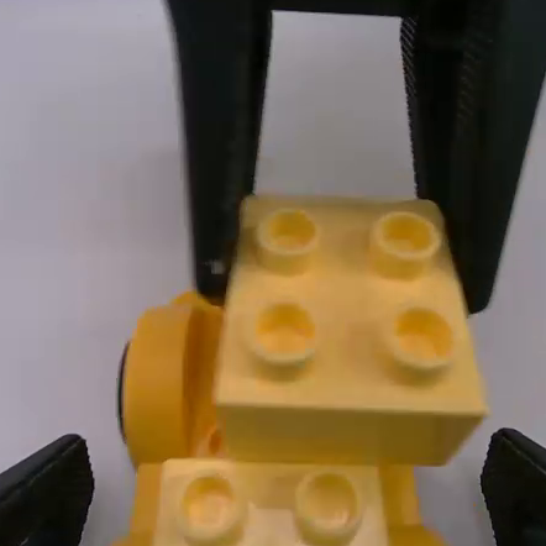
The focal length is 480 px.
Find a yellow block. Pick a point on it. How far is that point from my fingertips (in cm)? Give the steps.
Where the fingertips would meet: at (288, 458), depth ≈ 9.5 cm
Yellow block: at (347, 358), depth ≈ 6.1 cm
Ahead = object depth - fingertip depth = 6.1 - 9.5 = -3.4 cm
Right of the fingertips ≈ 0.7 cm
Down from the fingertips ≈ -2.5 cm
Total distance = √(ahead² + right² + down²) = √((-3.4)² + 0.7² + (-2.5)²) = 4.3 cm
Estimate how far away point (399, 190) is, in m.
0.17
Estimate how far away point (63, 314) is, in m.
0.14
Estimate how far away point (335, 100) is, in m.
0.21
